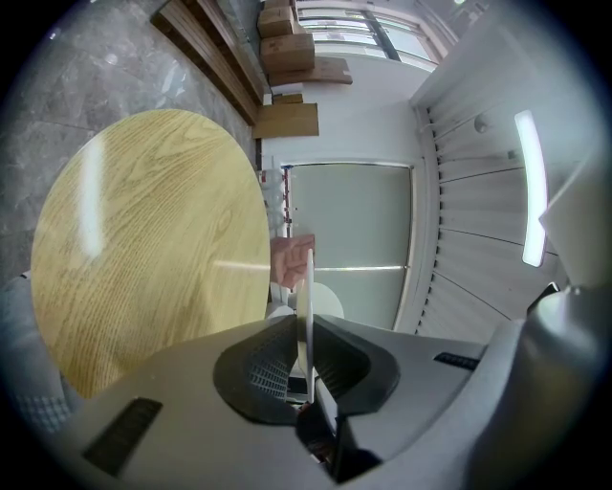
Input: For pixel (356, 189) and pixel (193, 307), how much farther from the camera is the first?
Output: 1.87 m
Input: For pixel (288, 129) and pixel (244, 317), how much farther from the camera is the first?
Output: 1.40 m
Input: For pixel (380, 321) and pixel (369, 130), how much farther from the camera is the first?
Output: 0.72 m
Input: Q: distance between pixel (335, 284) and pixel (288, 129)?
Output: 2.49 m
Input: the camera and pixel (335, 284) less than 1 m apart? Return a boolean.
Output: false
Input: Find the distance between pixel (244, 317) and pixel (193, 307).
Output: 0.19 m
